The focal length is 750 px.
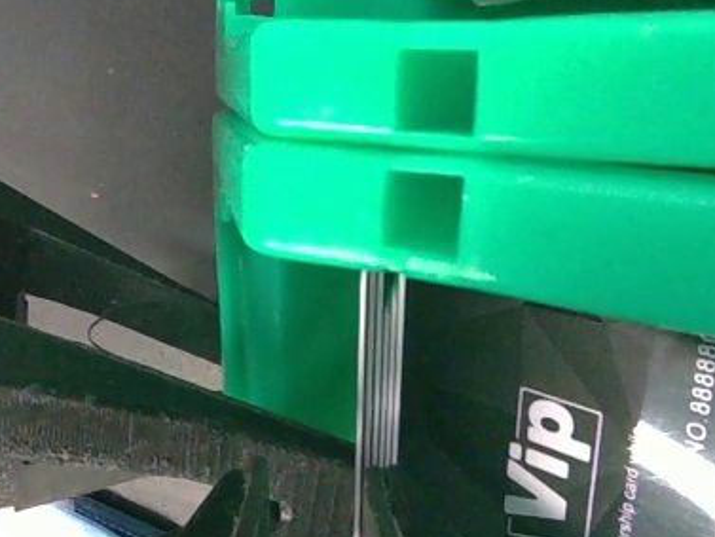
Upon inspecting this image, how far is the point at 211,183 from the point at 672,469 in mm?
108

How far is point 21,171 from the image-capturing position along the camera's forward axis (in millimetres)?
197

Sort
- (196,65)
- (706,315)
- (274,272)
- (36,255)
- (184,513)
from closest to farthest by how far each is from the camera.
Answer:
(706,315)
(274,272)
(36,255)
(196,65)
(184,513)

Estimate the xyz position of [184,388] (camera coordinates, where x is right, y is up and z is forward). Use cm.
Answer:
(-2.4, -1.6, 10.0)

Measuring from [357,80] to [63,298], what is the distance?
0.334ft

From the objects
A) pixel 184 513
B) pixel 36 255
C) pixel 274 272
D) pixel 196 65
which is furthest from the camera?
pixel 184 513

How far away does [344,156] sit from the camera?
6.3 centimetres

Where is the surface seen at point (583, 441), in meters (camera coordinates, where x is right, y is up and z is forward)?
(0.036, -0.028, 0.125)

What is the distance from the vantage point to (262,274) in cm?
11.1

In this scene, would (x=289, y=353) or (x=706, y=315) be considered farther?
(x=289, y=353)

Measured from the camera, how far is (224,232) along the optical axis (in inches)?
4.52

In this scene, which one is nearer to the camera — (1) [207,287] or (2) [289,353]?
(2) [289,353]

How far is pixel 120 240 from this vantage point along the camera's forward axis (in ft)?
0.61

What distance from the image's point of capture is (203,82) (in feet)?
0.54

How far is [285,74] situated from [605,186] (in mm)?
27

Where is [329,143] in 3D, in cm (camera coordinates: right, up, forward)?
(-0.3, 1.1, 6.4)

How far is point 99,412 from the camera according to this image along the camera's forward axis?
0.291 feet

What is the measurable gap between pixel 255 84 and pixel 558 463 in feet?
0.30

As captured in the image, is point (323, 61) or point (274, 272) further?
point (274, 272)

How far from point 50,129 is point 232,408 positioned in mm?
120

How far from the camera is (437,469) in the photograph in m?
0.14

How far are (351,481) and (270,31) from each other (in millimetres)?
75

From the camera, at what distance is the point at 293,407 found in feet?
0.38
